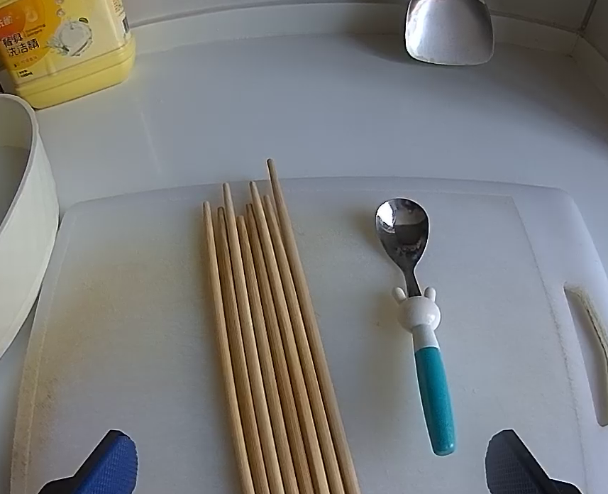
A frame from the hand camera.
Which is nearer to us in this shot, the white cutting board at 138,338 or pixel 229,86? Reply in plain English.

the white cutting board at 138,338

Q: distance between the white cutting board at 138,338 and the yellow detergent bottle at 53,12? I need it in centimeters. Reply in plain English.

Around 32.0 centimeters, point to point.

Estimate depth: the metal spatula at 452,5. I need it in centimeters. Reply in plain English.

Maybe 36.2 centimeters.

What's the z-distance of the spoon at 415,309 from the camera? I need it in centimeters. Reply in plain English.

22.3 centimeters or so.

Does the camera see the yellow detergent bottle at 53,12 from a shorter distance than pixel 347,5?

yes

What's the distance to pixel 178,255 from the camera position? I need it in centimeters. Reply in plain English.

Pixel 178,255 sits about 26.8 centimeters away.

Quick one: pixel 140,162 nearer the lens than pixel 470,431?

no

